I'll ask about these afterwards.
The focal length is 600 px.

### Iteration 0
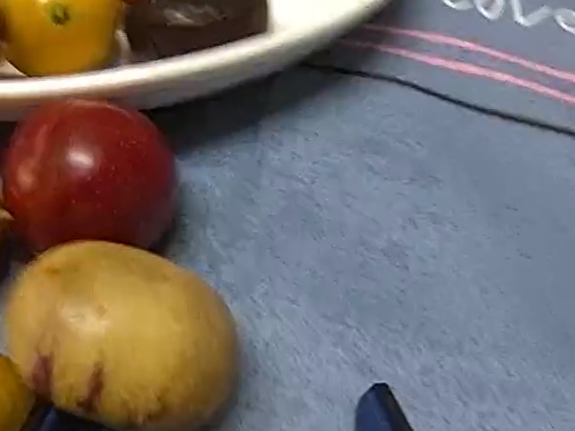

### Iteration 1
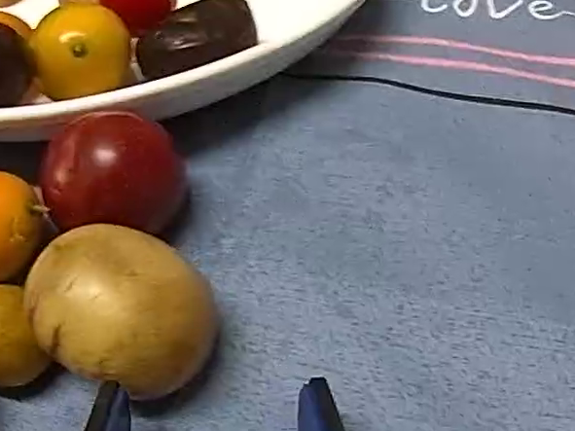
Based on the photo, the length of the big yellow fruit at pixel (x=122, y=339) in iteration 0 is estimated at 45 mm.
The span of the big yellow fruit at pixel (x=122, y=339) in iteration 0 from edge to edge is 32 mm.
